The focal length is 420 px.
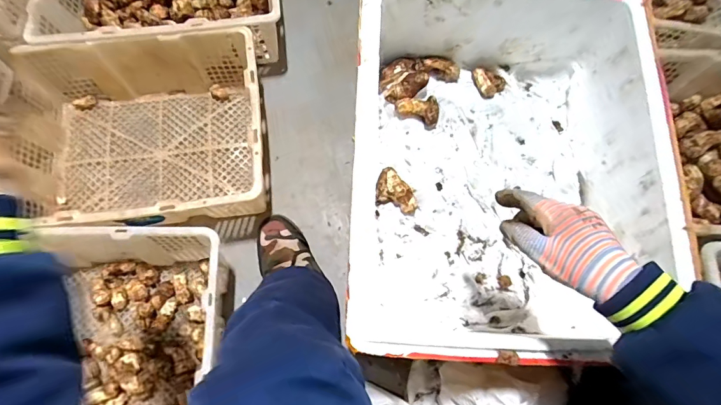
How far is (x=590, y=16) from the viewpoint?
2.224ft

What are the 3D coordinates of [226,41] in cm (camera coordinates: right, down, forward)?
(-26.7, -32.0, 82.8)

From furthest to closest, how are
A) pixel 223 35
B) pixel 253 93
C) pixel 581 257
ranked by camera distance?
pixel 223 35
pixel 253 93
pixel 581 257

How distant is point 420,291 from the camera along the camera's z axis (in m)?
0.66

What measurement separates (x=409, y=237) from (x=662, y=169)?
0.37 metres

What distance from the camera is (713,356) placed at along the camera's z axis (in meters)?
0.30

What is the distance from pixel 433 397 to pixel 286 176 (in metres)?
0.51

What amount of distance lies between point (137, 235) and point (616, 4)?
0.82m

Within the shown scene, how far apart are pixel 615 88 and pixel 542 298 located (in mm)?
351

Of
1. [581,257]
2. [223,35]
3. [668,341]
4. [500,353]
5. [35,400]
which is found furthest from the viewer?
[223,35]

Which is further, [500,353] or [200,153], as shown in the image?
[200,153]

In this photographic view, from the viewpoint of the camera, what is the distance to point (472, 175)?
2.453 ft

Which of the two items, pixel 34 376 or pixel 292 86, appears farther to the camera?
pixel 292 86

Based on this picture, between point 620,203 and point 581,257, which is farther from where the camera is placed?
point 620,203

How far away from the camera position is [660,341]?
320 millimetres

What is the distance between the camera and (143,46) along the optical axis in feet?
2.54

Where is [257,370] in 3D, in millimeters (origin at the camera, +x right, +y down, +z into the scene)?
(-92, 151, 374)

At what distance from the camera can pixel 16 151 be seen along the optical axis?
0.76m

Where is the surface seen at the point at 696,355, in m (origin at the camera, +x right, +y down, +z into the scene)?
(0.249, 0.113, 0.308)

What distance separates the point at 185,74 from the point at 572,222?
778 mm

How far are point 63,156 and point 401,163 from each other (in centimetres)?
69.2

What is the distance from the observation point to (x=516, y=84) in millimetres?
780

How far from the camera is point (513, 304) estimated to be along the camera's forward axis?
66.8 centimetres
